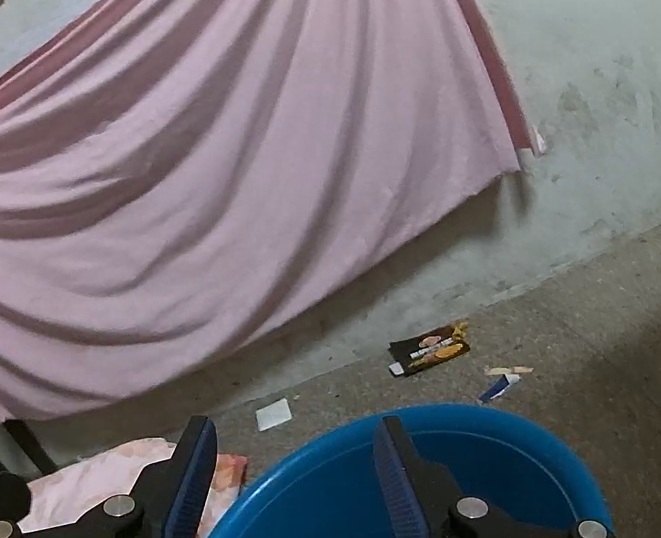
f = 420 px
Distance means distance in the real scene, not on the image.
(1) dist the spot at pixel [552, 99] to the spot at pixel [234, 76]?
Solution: Close to 85.9 cm.
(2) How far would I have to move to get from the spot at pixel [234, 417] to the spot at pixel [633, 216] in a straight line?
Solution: That's roughly 145.6 cm.
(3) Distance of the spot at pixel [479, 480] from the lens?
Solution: Estimated at 25.9 cm.
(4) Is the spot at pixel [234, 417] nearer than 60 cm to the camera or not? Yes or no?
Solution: No.
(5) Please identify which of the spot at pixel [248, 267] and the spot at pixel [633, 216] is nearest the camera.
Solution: Going with the spot at pixel [248, 267].
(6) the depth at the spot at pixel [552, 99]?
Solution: 101.8 cm or so.
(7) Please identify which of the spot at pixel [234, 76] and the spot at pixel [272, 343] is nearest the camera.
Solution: That's the spot at pixel [234, 76].
